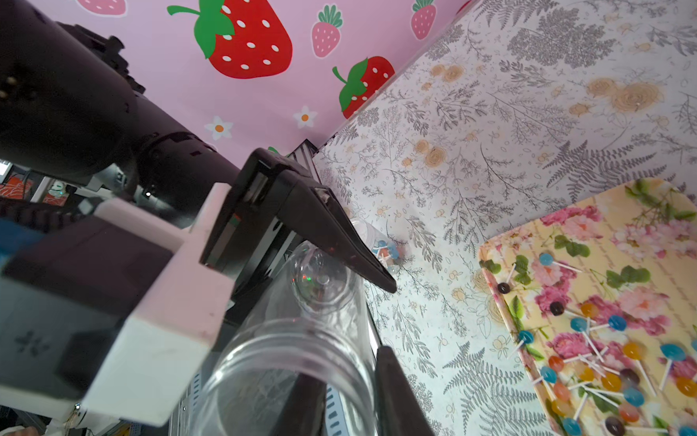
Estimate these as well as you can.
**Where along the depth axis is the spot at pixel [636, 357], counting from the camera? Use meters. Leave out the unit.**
0.269

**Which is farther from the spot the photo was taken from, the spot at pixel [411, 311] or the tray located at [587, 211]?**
spot at pixel [411, 311]

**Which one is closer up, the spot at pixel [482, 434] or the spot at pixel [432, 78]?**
spot at pixel [482, 434]

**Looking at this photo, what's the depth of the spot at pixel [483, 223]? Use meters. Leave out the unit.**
0.403

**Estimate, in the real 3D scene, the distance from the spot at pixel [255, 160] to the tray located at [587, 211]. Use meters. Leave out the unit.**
0.405

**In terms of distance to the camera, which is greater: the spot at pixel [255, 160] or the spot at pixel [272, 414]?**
spot at pixel [255, 160]

